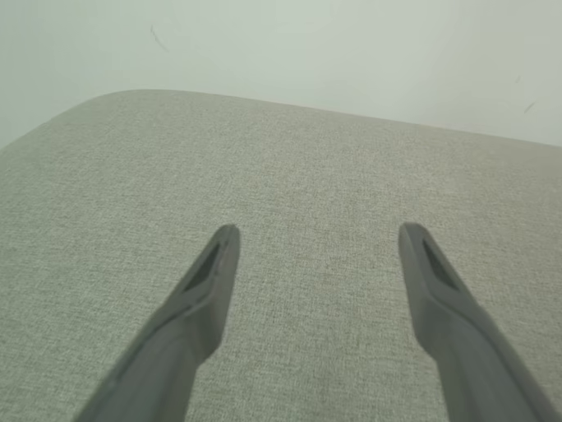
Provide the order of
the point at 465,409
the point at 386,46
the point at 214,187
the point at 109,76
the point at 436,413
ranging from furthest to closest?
the point at 109,76
the point at 386,46
the point at 214,187
the point at 436,413
the point at 465,409

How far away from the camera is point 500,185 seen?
1.065 ft

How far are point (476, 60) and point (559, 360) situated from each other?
0.510 meters

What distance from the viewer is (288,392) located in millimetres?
182

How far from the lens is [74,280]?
0.232 m

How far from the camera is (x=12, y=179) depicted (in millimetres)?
320

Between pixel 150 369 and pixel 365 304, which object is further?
pixel 365 304

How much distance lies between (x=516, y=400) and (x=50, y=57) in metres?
0.803

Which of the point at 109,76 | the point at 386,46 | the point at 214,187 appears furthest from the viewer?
the point at 109,76

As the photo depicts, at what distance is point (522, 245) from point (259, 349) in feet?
0.634

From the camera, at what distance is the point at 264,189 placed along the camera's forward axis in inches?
11.94

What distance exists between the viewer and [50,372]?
0.190 metres

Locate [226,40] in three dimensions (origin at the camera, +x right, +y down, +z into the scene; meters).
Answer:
(-0.082, -0.261, 0.623)

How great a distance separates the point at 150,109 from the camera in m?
0.441

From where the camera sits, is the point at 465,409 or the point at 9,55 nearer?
the point at 465,409

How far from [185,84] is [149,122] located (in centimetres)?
28.9

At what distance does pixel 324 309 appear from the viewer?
21.6 centimetres

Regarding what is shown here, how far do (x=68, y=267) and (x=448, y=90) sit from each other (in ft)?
1.884

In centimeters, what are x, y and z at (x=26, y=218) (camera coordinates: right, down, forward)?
(-17.0, 0.5, 27.6)

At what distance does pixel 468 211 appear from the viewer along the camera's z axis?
289 mm

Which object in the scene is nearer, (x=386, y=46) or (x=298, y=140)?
(x=298, y=140)

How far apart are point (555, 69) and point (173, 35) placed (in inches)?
22.83

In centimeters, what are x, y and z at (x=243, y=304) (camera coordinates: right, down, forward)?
(-2.0, 5.2, 21.9)
